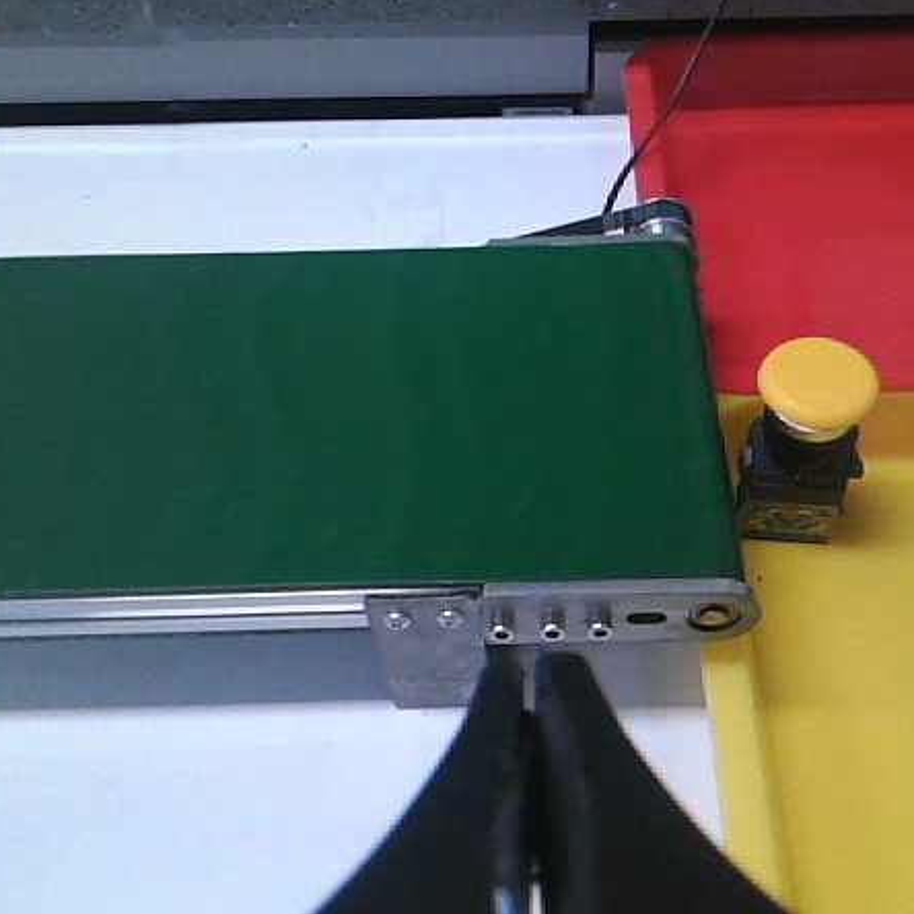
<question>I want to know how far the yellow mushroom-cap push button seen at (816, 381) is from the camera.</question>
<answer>about 32.6 cm</answer>
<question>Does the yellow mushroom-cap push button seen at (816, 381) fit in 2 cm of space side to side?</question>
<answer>no</answer>
